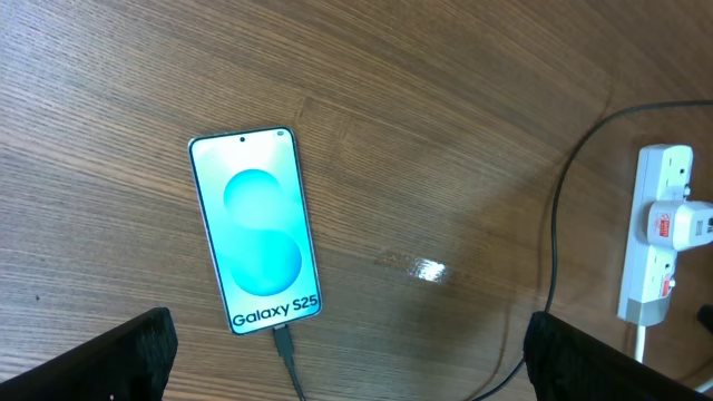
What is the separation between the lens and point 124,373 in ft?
0.243

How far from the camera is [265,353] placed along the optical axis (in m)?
0.282

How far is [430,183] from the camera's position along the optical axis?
0.309m

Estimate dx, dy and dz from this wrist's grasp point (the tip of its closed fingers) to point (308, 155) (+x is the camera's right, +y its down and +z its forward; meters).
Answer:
(-0.035, -0.068, 0.174)

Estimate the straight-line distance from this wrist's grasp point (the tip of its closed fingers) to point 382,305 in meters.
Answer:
0.225

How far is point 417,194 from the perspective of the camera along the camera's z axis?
1.004 ft

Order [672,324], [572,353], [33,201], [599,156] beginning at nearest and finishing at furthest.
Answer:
1. [572,353]
2. [33,201]
3. [599,156]
4. [672,324]

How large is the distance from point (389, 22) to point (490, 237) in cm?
20.9

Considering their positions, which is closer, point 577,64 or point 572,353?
point 572,353

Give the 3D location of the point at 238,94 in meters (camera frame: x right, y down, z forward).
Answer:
(-0.081, -0.074, 0.247)

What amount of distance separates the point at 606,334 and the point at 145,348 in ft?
1.647

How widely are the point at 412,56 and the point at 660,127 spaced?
318mm

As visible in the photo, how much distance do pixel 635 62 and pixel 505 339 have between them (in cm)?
31.6

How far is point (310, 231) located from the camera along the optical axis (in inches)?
10.70

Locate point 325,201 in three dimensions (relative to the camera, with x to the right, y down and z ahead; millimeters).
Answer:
(-24, 0, 279)

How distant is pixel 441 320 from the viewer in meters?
0.336

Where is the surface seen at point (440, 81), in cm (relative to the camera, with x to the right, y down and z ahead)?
(6.9, -9.9, 29.7)

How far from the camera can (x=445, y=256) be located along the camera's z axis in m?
0.326

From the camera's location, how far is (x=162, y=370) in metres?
0.088

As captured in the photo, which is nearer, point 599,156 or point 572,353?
point 572,353

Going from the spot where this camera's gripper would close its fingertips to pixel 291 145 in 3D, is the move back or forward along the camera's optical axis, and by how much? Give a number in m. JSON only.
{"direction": "forward", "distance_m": 0.160}

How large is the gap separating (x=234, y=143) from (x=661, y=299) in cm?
48.9

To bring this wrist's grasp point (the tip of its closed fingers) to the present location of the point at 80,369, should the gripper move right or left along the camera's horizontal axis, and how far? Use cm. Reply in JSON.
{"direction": "left", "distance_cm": 4.7}

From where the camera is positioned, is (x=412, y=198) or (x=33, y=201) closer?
(x=33, y=201)

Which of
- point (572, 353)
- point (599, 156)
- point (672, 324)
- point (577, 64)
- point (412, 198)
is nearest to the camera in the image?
point (572, 353)

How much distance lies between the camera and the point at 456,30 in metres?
0.294

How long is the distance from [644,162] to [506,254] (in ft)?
0.641
